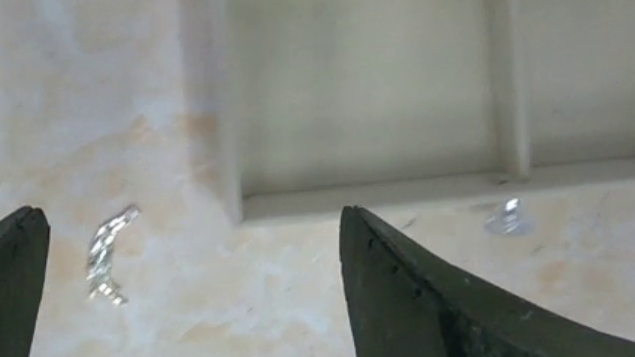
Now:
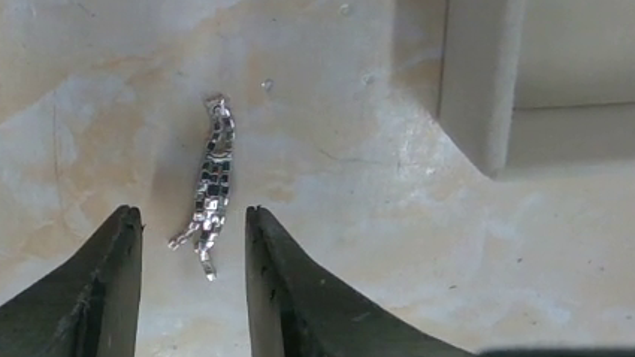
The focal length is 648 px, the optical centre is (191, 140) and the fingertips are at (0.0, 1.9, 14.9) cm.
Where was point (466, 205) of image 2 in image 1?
[249, 254]
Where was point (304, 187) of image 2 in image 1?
[149, 246]
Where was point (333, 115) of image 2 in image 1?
[161, 200]
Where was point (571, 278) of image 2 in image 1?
[322, 300]
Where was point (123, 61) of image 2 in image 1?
[36, 172]
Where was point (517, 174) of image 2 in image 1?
[269, 231]
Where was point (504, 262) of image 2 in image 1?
[278, 291]
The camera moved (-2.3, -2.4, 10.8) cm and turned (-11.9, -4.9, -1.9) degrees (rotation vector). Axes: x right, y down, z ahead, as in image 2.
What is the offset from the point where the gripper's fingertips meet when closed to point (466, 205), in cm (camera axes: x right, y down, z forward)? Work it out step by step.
Match in image 1: (249, 254)
Lens distortion: small
Without the rotation = (249, 254) rotated by (11.9, 4.9, 1.9) degrees = (303, 121)
Parallax in x = 303 - 466 = -163 px
Pixels from centre = 303 - 191 = 112 px
Depth = (focal length * move right - pixels from centre * move ahead) / parallax = (648 * (-2.3) - 112 * 10.8) / (-163) = (-1490.4 - 1209.6) / (-163) = -2700 / (-163) = 16.6 cm
Right of the camera = (x - centre x) * depth / focal length = (466 - 191) * 16.6 / 648 = 7.0 cm
Down from the camera = (y - centre y) * depth / focal length = (205 - 140) * 16.6 / 648 = 1.7 cm
Offset = (right, down, depth) - fingertips = (7.0, 1.7, 16.6) - (0.0, 1.9, 14.9) = (7.0, -0.2, 1.7) cm
Between the fingers? no
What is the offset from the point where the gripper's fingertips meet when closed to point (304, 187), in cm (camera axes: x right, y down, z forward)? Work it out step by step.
Match in image 1: (149, 246)
Lens distortion: small
Without the rotation = (149, 246) rotated by (11.9, 4.9, 1.9) degrees = (204, 110)
Parallax in x = 204 - 304 = -100 px
Pixels from centre = 204 - 191 = 13 px
Depth = (focal length * move right - pixels from centre * move ahead) / parallax = (648 * (-2.3) - 13 * 10.8) / (-100) = (-1490.4 - 140.4) / (-100) = -1630.8 / (-100) = 16.3 cm
Right of the camera = (x - centre x) * depth / focal length = (304 - 191) * 16.3 / 648 = 2.8 cm
Down from the camera = (y - centre y) * depth / focal length = (187 - 140) * 16.3 / 648 = 1.2 cm
Offset = (right, down, depth) - fingertips = (2.8, 1.2, 16.3) - (0.0, 1.9, 14.9) = (2.8, -0.7, 1.4) cm
Between the fingers? maybe
